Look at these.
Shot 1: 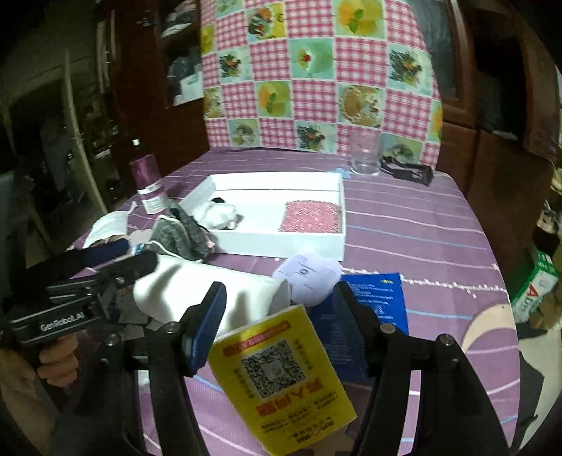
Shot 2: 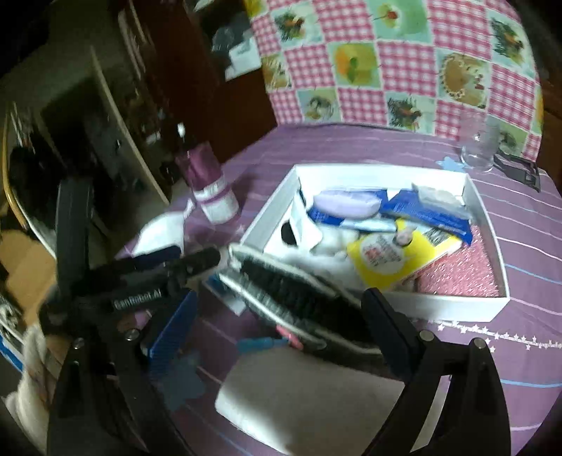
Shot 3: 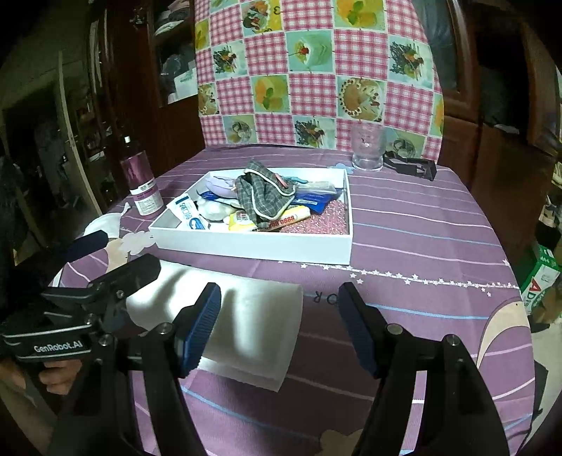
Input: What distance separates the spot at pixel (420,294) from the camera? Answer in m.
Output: roughly 0.178 m
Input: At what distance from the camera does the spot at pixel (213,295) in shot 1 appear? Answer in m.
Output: roughly 0.101 m
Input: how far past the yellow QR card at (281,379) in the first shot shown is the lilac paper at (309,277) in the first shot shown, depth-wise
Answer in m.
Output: roughly 0.103 m
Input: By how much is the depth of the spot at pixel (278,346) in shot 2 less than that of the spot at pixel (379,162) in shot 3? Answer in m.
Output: 0.292 m
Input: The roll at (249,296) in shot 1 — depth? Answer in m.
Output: roughly 0.151 m
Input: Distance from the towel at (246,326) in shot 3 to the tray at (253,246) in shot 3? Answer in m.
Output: roughly 0.125 m
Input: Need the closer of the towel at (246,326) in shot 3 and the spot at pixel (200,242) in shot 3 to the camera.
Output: the towel at (246,326) in shot 3
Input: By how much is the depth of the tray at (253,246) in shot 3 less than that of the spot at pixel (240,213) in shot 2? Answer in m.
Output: 0.109 m
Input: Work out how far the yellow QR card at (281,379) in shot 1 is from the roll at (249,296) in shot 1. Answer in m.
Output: roughly 0.065 m
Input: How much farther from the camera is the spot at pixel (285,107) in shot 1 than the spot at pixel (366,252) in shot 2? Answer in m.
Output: 0.361 m
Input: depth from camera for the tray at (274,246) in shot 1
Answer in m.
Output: roughly 0.256 m
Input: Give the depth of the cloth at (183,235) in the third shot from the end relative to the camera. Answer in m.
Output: roughly 0.210 m
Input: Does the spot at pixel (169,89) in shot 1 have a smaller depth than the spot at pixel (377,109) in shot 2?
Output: no
